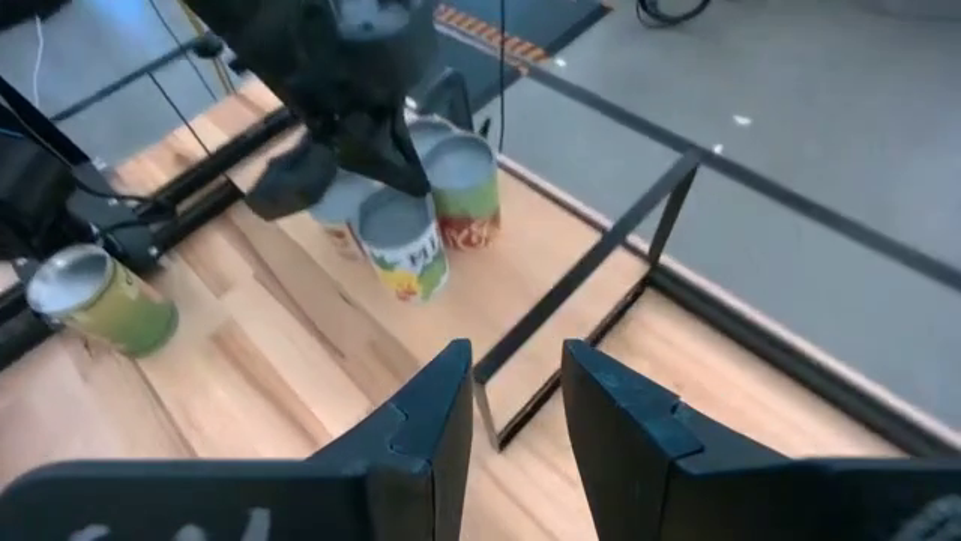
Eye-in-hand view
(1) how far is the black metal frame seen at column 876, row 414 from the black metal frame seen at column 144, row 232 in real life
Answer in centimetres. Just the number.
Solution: 70.7
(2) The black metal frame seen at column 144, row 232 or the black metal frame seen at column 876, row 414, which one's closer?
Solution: black metal frame seen at column 876, row 414
